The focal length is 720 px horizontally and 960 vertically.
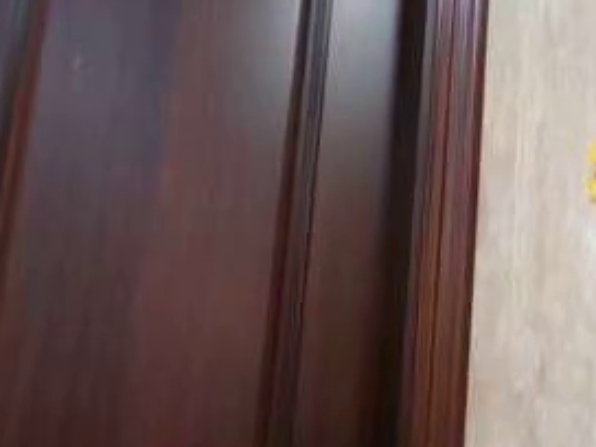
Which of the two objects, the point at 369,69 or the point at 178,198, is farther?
the point at 369,69

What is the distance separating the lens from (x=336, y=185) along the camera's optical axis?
1.04m

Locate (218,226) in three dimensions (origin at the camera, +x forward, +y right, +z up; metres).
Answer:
(0.989, -0.113, -0.005)

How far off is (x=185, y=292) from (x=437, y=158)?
13.74 inches

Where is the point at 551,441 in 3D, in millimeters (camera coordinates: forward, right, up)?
(903, 303, -201)

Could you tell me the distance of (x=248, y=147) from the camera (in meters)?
1.03

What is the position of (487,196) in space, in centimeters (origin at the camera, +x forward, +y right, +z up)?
(96.8, 23.6, 2.2)

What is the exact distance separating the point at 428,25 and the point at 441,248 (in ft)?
0.80

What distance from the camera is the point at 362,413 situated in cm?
96.3

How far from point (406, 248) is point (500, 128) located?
16.8 centimetres

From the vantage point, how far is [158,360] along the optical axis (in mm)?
928

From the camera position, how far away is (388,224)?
103.5cm

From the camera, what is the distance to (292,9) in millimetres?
1094

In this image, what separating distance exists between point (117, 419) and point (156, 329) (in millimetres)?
104

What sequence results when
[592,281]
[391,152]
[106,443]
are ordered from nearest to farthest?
[106,443], [592,281], [391,152]

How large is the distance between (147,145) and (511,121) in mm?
483

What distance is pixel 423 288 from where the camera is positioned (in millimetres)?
910

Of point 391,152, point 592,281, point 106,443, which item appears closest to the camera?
point 106,443

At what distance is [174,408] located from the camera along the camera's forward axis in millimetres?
917

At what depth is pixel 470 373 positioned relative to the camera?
905mm

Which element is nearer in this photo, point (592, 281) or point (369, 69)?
point (592, 281)

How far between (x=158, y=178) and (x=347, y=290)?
28.5cm

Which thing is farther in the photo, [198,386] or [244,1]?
[244,1]
